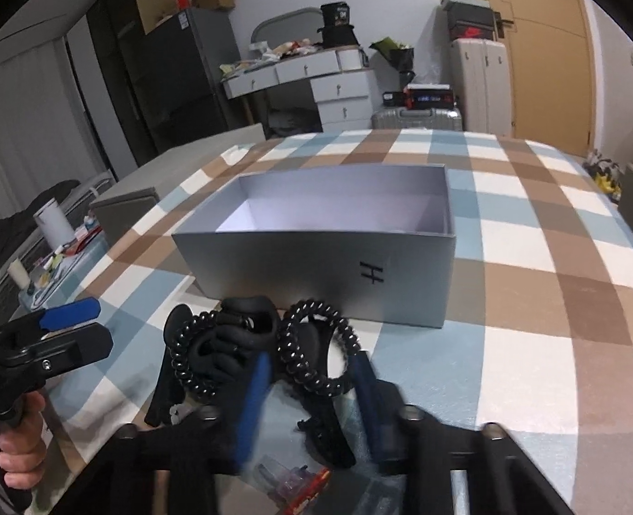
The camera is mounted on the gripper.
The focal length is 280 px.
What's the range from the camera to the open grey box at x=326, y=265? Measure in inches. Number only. 6.0
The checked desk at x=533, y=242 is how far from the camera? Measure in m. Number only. 0.191
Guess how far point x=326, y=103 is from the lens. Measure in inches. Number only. 61.2
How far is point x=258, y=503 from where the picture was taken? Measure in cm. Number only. 9.2
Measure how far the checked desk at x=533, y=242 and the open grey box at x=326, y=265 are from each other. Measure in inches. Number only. 7.3
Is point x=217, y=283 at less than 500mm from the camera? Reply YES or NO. YES
